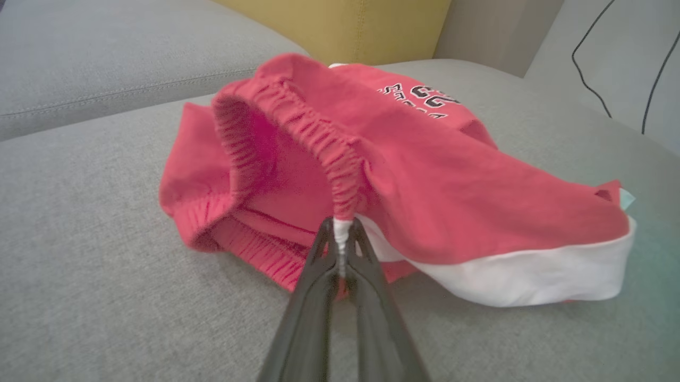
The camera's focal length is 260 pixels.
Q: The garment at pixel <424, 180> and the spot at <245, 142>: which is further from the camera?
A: The garment at pixel <424, 180>
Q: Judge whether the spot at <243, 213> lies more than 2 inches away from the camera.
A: Yes
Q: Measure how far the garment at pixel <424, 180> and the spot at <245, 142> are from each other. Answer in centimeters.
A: 7.9 centimeters
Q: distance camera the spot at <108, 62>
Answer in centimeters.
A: 36.4 centimeters
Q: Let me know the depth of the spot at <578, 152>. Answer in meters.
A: 0.278 meters
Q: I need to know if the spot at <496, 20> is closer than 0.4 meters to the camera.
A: No
